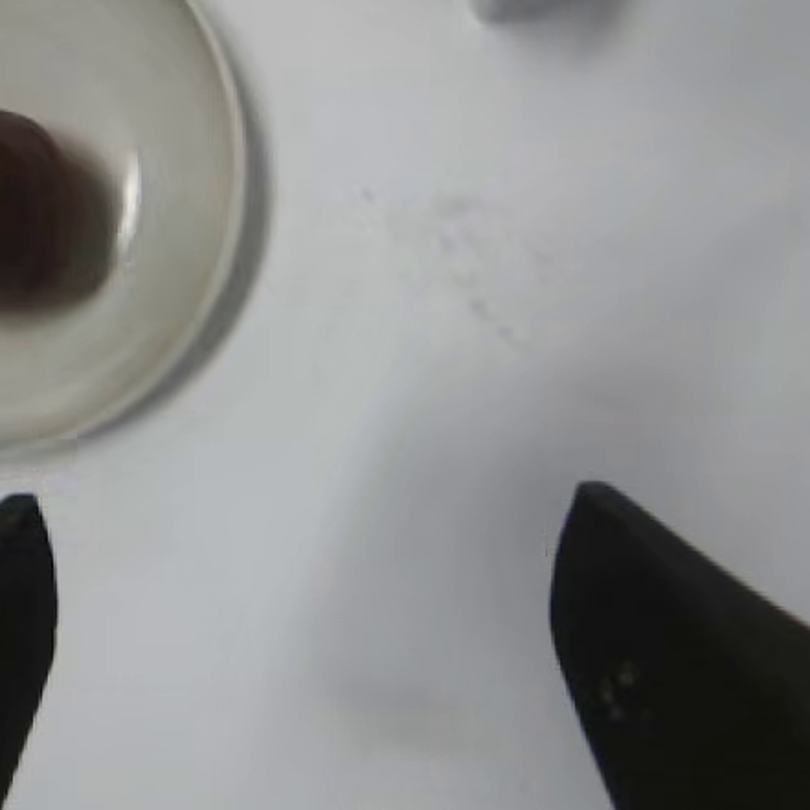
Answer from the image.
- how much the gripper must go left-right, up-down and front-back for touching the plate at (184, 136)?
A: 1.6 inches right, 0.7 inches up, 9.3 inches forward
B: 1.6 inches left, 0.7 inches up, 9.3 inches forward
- B
